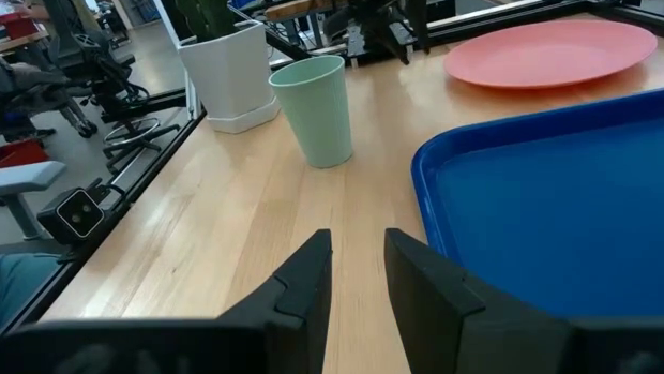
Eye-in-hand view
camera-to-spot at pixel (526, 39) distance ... 55.9 cm
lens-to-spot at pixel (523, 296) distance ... 21.5 cm
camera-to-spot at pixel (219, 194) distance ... 41.1 cm
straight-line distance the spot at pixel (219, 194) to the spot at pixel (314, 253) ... 34.9 cm
